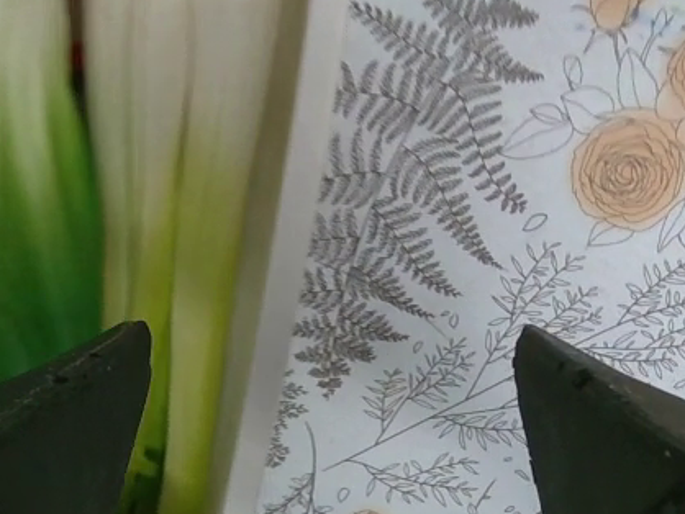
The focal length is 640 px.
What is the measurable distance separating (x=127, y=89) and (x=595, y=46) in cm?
15.1

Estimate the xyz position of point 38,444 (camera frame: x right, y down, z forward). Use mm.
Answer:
(-45, 28, 93)

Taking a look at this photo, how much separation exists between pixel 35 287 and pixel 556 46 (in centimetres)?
17.8

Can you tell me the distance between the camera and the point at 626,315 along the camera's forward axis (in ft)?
0.77

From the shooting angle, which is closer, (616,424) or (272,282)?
(616,424)

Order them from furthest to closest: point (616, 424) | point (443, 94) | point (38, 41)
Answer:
point (443, 94) → point (38, 41) → point (616, 424)

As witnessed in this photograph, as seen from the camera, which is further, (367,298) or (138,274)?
(367,298)

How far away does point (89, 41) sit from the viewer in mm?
179

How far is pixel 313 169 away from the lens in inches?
8.98

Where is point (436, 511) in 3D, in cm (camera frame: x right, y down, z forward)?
(3.8, 10.3, 25.9)

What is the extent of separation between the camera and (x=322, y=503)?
0.859 ft

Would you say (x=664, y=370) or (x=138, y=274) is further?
(x=664, y=370)

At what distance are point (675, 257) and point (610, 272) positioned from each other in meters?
0.02

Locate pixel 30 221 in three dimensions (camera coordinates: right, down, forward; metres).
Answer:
(-0.084, -0.009, 0.170)

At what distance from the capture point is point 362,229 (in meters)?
0.23

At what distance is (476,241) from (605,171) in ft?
0.17

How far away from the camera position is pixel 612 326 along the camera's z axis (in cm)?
23.5

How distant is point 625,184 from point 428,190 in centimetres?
6.8

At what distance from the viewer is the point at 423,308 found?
0.781ft

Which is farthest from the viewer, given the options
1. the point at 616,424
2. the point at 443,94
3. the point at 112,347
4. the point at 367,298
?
the point at 367,298

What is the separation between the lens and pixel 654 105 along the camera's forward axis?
21.5 cm

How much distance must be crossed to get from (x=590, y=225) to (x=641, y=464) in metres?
0.15

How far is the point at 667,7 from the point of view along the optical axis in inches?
8.15
